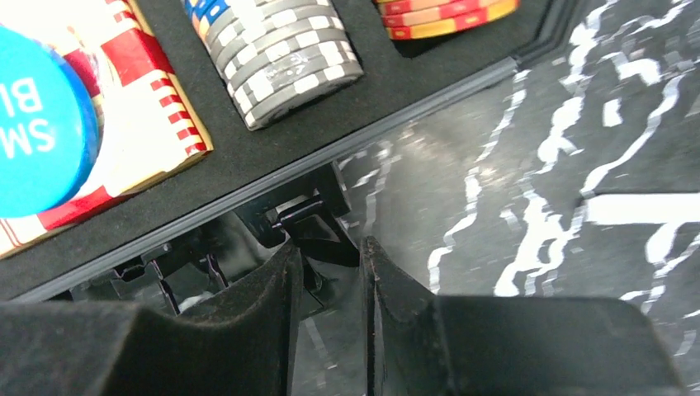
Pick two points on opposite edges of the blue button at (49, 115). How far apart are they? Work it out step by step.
Physical size ~ 4.0 cm
Opposite edges: (49, 49), (49, 208)
Size in pixels = 208 - 49 = 159 px
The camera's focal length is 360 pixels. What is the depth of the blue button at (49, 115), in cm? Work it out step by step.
Depth = focal length * physical size / size in pixels = 360 * 4.0 / 159 = 9.1 cm
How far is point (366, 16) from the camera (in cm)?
10.3
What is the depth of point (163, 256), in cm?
13.4
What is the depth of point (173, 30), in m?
0.104
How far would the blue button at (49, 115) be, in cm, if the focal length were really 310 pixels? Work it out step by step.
Depth = focal length * physical size / size in pixels = 310 * 4.0 / 159 = 7.8 cm
